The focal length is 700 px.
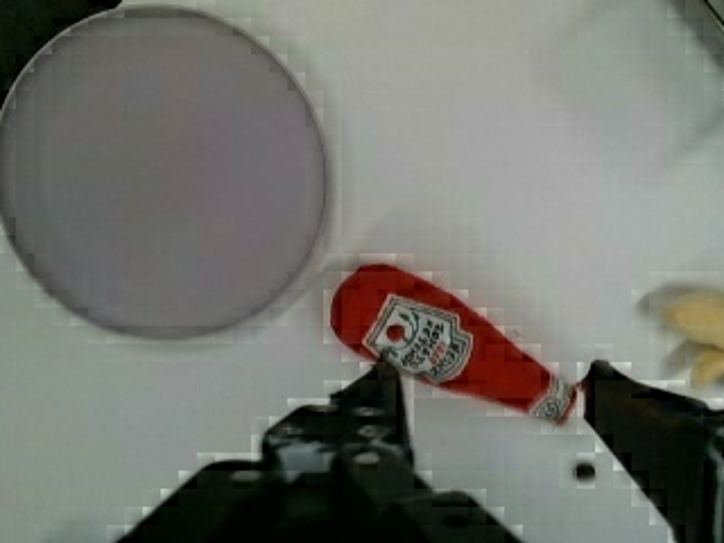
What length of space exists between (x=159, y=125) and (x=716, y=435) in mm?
433

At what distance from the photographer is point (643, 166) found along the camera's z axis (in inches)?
21.47

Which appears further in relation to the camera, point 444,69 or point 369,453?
point 444,69

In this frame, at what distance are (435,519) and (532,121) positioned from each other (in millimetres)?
500

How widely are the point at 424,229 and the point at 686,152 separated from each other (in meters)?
0.214

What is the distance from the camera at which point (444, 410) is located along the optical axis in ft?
1.758

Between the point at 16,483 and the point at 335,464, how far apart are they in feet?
1.631

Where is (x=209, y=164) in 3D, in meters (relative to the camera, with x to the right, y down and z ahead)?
(-0.108, -0.076, 0.492)

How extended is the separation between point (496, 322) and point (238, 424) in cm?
21.1

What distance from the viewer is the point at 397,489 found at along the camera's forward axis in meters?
0.099

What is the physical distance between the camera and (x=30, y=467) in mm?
520

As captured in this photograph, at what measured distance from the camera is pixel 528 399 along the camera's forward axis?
1.657 ft

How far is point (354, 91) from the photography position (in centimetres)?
54.1

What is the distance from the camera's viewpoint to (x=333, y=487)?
10.5 centimetres

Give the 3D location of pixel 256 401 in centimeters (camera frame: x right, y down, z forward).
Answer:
(-8.0, 9.9, 53.2)

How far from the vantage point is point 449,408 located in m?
0.536

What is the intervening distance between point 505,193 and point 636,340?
0.495 feet

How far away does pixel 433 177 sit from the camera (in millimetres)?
542

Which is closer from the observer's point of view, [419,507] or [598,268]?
[419,507]

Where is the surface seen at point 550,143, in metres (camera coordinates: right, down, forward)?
(0.148, -0.100, 0.546)

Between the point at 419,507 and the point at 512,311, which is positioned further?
the point at 512,311
